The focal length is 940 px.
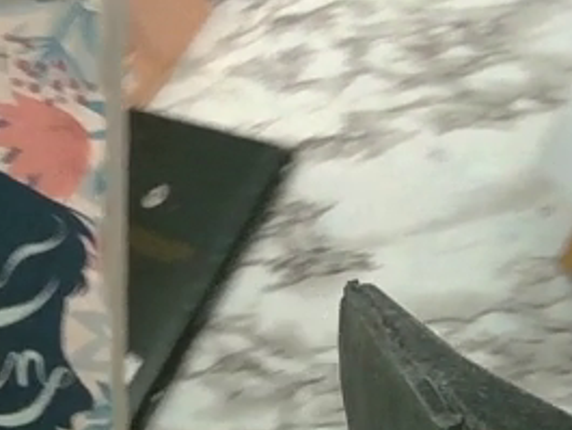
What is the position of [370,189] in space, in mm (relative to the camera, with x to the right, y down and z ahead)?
(52, -17, 607)

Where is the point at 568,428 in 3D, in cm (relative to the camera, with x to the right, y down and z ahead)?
(2.6, 2.0, 9.1)

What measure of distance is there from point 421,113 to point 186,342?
21.2 centimetres

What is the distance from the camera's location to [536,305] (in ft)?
1.73

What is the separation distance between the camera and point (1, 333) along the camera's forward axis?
259 mm

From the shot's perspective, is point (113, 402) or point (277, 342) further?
point (277, 342)

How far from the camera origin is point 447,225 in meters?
0.57

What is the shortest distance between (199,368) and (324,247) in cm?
10.9

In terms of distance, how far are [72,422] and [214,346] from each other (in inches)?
12.85

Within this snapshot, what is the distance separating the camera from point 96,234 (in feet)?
0.81

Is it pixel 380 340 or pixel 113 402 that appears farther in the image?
pixel 113 402

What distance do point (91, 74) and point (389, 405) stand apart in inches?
5.88

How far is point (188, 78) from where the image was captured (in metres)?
0.72

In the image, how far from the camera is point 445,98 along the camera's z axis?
0.62m

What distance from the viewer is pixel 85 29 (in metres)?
0.23

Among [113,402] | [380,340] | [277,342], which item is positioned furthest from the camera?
[277,342]

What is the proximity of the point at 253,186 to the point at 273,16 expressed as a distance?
16.9 centimetres

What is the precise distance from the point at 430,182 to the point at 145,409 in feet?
0.74

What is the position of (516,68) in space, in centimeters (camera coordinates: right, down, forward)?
(14.5, -9.4, 61.1)

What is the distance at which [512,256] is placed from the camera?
0.55 m

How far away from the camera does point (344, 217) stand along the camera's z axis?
604mm

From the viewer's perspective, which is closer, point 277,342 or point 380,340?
point 380,340

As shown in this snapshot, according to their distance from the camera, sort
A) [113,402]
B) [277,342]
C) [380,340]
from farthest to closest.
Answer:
[277,342]
[113,402]
[380,340]
